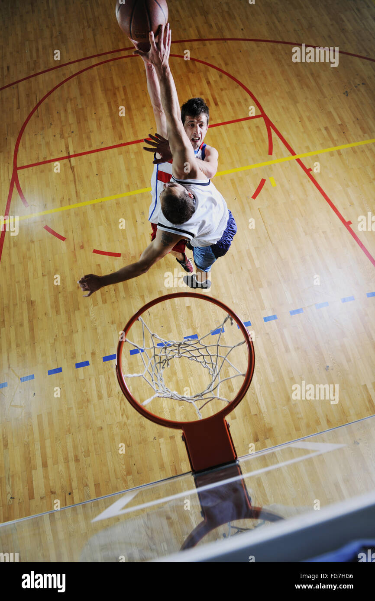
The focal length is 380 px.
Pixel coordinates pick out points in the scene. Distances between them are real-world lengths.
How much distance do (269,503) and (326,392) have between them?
157cm

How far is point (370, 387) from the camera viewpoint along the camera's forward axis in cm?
333

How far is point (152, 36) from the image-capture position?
2.39 m

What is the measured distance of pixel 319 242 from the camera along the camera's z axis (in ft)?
12.8

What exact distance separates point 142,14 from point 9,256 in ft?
8.30

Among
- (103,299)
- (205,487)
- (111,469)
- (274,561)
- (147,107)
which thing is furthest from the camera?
(147,107)

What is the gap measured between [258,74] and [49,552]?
5.30 metres

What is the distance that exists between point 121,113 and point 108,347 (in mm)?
2918

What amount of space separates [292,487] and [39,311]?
2.73 metres

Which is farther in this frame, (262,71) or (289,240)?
(262,71)

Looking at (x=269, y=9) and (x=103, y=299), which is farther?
(x=269, y=9)

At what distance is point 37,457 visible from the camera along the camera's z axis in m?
3.16

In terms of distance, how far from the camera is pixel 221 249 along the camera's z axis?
353 centimetres

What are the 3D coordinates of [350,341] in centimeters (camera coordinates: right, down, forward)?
(150, 38, 351)

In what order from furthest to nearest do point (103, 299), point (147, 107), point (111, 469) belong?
point (147, 107) > point (103, 299) > point (111, 469)

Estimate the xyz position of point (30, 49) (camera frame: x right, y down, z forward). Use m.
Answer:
(-2.13, -3.40, 5.16)

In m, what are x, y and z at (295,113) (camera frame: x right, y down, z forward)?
(1.29, -2.24, 4.56)

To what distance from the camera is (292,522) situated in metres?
1.66

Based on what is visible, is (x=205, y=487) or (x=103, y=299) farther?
(x=103, y=299)

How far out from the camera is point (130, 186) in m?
4.19

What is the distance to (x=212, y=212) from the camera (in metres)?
2.95

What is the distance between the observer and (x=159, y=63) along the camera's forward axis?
7.57 feet
